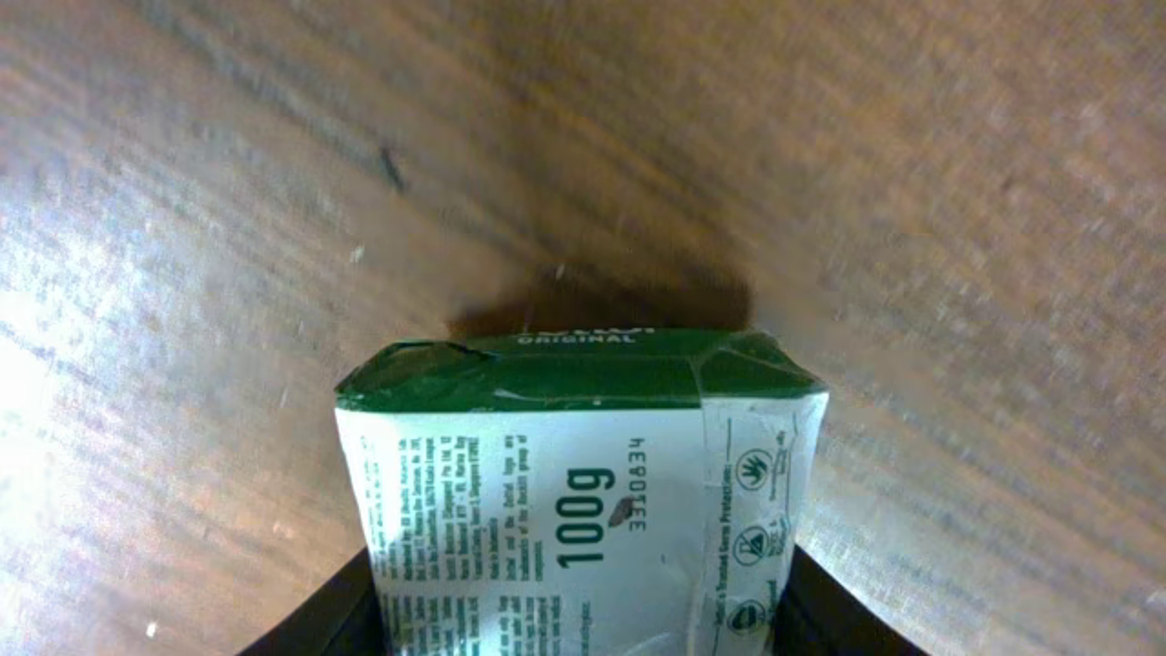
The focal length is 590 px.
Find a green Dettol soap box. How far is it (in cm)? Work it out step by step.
Location: (580, 458)
Edge pixels: (356, 494), (804, 491)
Size in pixels = √((804 - 356)² + (494 - 491)²) = 448 px
True size ≈ 4.7 cm
Distance = focal length × true size / size in pixels = 590 × 4.7 / 448 = 6.2 cm
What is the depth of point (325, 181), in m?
0.08
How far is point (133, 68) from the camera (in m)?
0.08
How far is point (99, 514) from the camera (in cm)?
9.9
